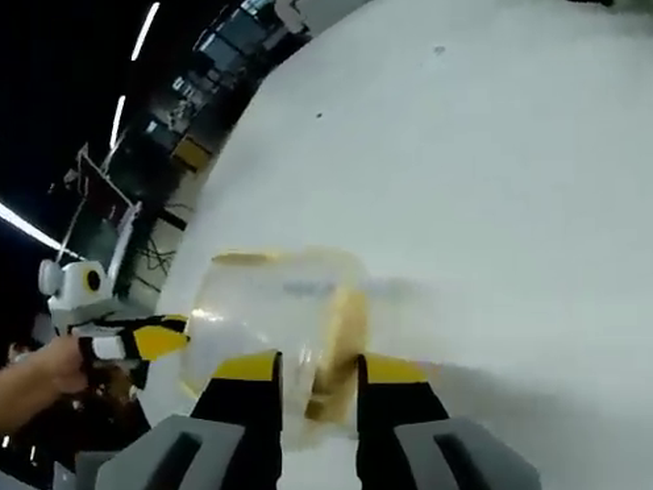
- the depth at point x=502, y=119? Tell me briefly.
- From the lens, point x=502, y=119 is about 17.9 cm away.
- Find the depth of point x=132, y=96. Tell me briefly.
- In this image, the depth of point x=132, y=96 is roughly 385.8 cm.
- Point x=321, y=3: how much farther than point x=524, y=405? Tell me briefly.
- The camera's distance to point x=321, y=3 is greater than its distance to point x=524, y=405 by 58.5 cm.
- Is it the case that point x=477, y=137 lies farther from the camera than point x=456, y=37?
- no
